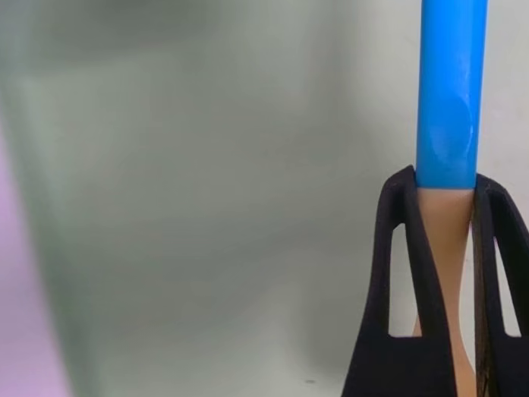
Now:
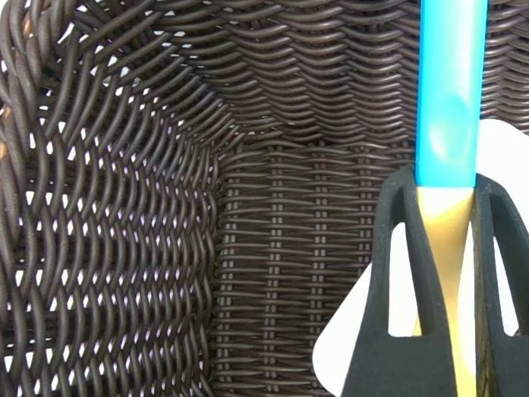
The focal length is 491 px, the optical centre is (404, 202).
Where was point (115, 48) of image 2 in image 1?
out of view
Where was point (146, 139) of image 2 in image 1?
out of view
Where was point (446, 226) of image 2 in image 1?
moved
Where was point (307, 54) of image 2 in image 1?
out of view
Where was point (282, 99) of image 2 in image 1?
out of view
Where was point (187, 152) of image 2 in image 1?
out of view
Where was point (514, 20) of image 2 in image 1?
out of view
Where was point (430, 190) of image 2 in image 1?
moved
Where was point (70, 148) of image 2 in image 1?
out of view
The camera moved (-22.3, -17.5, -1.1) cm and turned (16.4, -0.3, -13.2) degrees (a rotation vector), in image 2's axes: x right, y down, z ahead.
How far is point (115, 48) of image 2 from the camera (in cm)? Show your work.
Same point in image 1: out of view, so can't triangulate
Depth by eye ≈ 16.5 cm
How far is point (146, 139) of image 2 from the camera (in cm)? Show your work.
Same point in image 1: out of view, so can't triangulate
Depth by eye ≈ 19.3 cm
